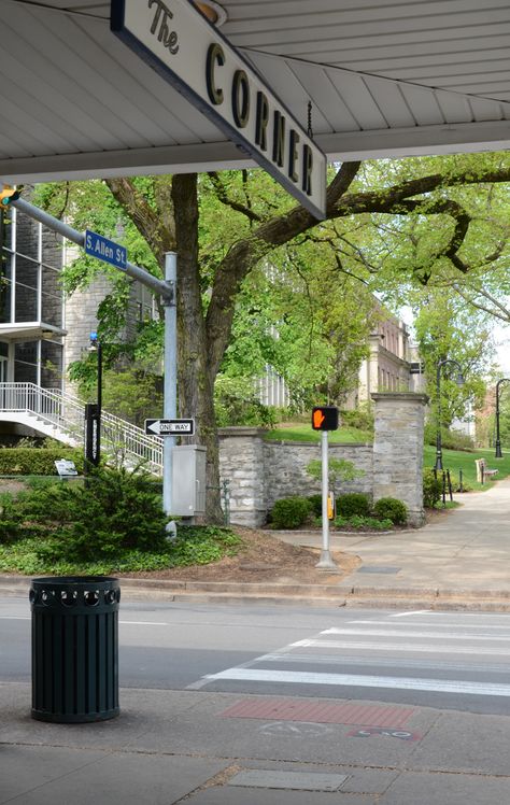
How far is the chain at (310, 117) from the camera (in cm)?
690.2
